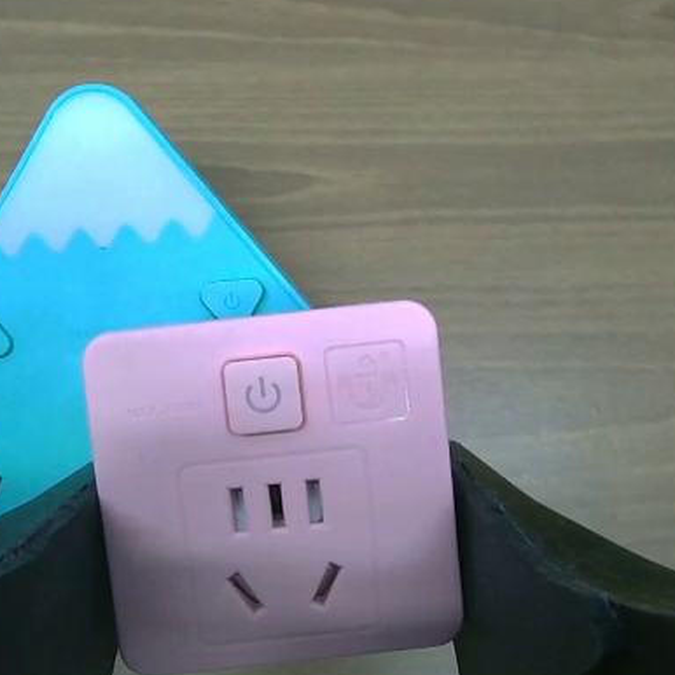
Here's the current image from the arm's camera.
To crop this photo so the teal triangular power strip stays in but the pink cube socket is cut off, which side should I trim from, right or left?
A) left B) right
B)
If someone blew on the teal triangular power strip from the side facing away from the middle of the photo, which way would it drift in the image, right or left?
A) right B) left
A)
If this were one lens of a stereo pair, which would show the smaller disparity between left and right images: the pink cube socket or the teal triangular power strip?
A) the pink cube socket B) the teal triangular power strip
B)
